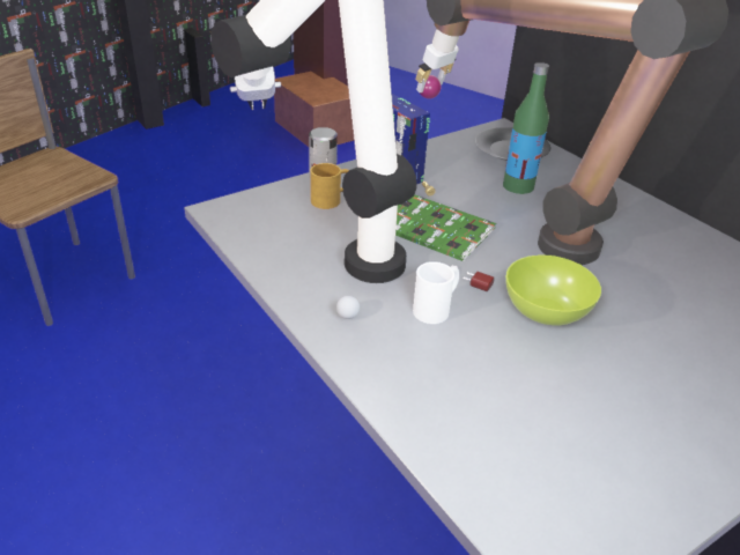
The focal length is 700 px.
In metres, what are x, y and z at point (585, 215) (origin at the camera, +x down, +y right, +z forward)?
(-0.122, 0.423, 1.382)

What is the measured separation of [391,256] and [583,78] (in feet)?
2.52

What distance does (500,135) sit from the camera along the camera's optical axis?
1913 mm

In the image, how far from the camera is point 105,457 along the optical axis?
210.9cm

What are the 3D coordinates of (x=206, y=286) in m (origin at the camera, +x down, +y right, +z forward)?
(0.035, -0.664, 2.808)

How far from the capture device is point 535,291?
53.60 inches

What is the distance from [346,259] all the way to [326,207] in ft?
0.80

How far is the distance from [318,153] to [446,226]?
0.35m

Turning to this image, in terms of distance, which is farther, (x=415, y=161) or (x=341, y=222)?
(x=415, y=161)

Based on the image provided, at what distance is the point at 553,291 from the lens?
4.462 ft

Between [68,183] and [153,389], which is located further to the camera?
[68,183]

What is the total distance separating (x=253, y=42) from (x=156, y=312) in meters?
1.70

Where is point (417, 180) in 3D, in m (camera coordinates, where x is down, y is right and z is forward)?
(-0.235, 0.116, 1.695)

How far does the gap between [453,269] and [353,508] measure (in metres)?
1.01

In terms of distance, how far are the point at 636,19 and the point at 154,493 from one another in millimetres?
1730

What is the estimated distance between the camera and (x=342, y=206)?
160.4 cm

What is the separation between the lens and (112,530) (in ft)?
6.28

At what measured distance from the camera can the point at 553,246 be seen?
1.45m

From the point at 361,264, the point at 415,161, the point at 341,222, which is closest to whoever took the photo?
the point at 361,264

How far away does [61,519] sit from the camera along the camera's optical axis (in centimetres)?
193.2

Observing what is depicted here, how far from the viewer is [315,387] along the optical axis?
2383mm

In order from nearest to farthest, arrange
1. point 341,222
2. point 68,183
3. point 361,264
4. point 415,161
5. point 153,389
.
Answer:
point 361,264, point 341,222, point 415,161, point 153,389, point 68,183
